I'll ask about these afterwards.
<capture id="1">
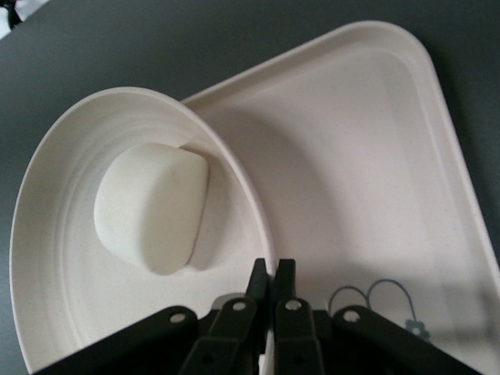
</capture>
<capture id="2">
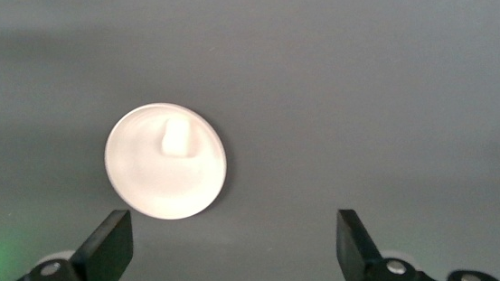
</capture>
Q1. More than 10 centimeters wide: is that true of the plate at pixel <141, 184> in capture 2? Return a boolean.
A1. True

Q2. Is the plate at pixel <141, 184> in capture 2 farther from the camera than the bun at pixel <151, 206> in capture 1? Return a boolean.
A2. True

